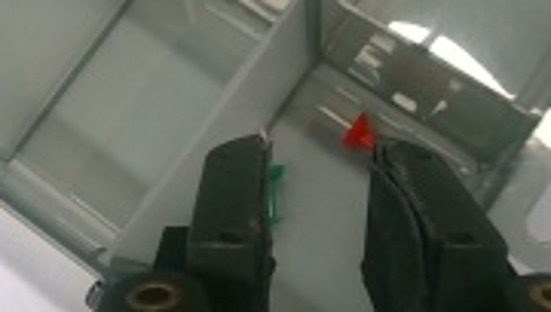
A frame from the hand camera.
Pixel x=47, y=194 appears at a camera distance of 16 cm.
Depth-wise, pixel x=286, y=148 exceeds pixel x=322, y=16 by 3 cm.
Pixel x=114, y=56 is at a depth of 17 cm.
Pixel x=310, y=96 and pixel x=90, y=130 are 5 cm apart.
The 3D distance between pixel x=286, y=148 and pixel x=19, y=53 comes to 6 cm.
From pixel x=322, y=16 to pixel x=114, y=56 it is 6 cm.
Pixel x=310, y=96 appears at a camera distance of 16 cm.
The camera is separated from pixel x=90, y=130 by 16 cm.
